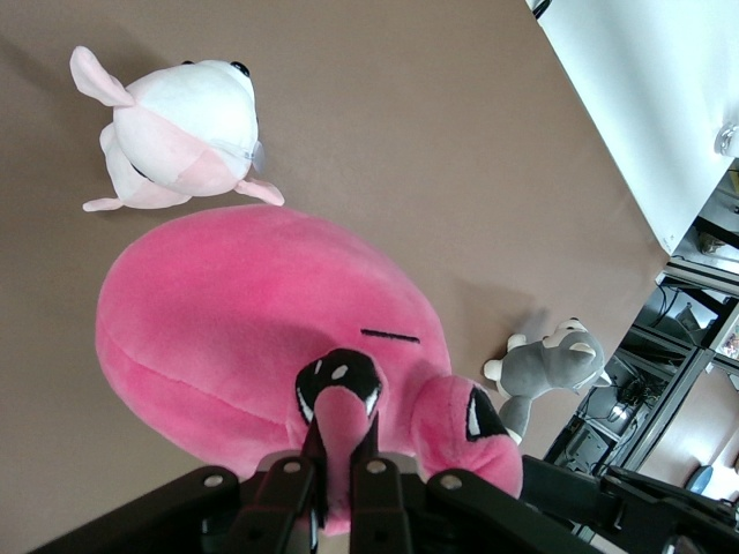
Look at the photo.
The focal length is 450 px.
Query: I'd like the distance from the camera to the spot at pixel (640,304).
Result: About 112.8cm
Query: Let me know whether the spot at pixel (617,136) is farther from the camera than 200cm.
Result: Nope
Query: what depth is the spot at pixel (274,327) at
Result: About 18.2cm
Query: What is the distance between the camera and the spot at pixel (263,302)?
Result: About 18.5cm
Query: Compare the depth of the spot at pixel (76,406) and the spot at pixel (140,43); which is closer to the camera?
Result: The spot at pixel (140,43)
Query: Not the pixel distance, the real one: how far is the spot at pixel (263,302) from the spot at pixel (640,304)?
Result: About 118.9cm
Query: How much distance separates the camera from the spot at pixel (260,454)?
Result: About 16.9cm
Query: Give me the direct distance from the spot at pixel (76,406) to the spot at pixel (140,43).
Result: About 38.9cm
